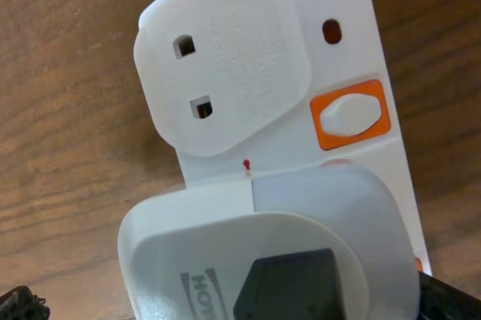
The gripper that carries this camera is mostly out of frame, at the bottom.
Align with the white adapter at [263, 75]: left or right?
Right, judging by the image.

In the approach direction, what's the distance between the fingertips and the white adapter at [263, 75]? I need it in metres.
I'd say 0.025 metres.

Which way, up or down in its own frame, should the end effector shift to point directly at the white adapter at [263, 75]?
The gripper should go up.

